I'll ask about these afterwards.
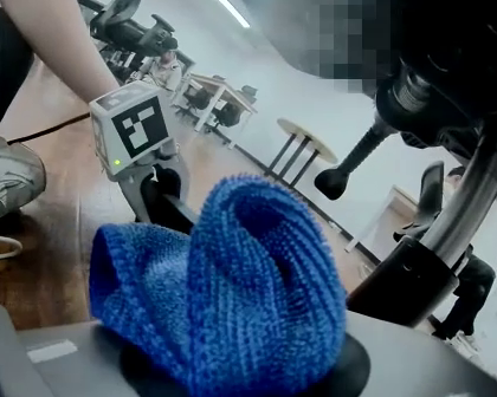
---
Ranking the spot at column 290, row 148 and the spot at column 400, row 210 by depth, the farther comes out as the spot at column 290, row 148.
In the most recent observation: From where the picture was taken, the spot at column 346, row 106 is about 2.37 m away.
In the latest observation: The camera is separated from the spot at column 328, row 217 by 2.31 m.
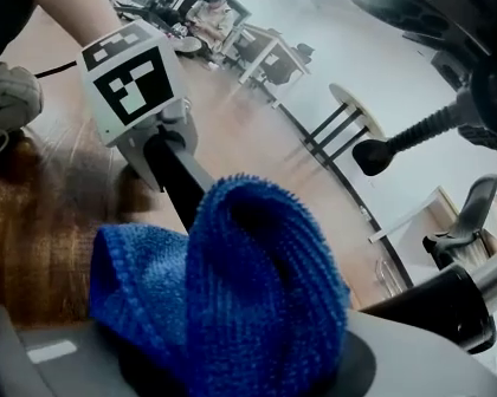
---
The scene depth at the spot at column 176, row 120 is 0.16 m.
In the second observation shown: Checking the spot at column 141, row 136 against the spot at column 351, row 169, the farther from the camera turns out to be the spot at column 351, row 169.
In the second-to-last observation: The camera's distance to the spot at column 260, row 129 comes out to 2.92 m.
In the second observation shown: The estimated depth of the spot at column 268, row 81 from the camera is 2.75 m.
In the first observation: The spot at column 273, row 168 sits 2.60 m from the camera.
